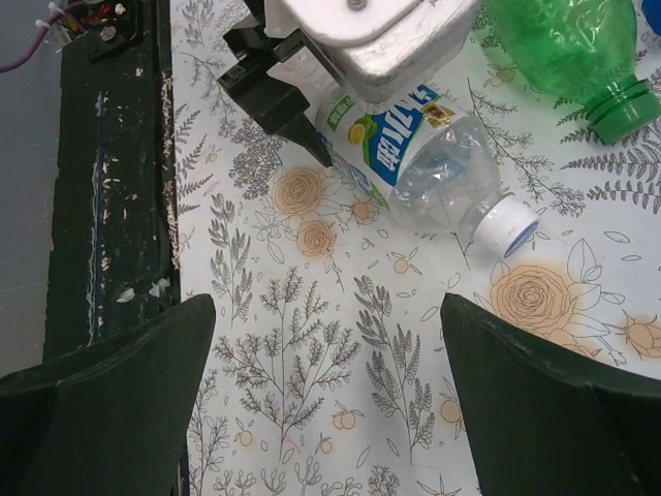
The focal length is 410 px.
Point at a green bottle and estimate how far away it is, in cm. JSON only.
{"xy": [572, 47], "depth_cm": 21.9}
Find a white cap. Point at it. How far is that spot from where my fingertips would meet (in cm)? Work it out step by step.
Where the fingertips would meet: at (327, 304), depth ≈ 14.9 cm
White cap: at (506, 227), depth ≈ 20.3 cm
Forward = object depth - fingertip depth = 20.3 - 14.9 = 5.4 cm
Right of the fingertips ≈ 9.0 cm
Down from the fingertips ≈ -3.2 cm
Distance = √(forward² + right² + down²) = √(5.4² + 9.0² + (-3.2)²) = 11.0 cm
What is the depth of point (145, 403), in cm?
9.6
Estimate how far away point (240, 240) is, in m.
0.306
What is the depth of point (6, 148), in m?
0.451
